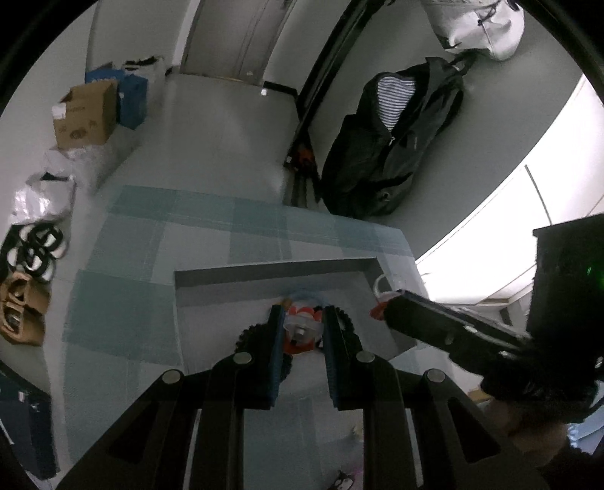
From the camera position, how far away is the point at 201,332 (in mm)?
176

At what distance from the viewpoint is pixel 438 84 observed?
1.021 ft

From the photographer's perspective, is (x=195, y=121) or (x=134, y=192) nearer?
(x=134, y=192)

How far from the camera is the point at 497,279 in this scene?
691 mm

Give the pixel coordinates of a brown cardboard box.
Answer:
(88, 113)

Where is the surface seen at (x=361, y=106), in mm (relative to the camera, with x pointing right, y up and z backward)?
(116, 291, -370)

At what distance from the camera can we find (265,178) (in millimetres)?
1012

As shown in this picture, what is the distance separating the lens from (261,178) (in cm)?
100.4

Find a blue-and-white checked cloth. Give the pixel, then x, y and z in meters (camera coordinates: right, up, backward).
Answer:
[159, 241], at (-0.146, 0.016, -0.206)

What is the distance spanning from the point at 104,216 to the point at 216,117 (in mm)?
1346

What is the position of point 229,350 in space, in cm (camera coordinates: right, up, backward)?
(-6.0, -7.8, -17.7)

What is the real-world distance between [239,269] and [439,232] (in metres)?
0.432

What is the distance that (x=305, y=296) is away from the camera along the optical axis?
0.763 ft

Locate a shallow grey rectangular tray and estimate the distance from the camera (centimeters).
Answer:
[272, 268], 17.7 centimeters

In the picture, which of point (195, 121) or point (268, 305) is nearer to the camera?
point (268, 305)

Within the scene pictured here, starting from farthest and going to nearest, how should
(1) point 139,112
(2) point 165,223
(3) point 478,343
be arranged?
(1) point 139,112 > (2) point 165,223 > (3) point 478,343

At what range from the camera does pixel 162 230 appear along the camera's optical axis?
0.703ft

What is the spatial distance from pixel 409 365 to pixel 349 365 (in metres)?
0.215

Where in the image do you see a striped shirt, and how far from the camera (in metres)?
(394,100), 0.354 metres

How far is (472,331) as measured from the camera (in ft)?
0.287

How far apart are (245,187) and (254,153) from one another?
0.290 m
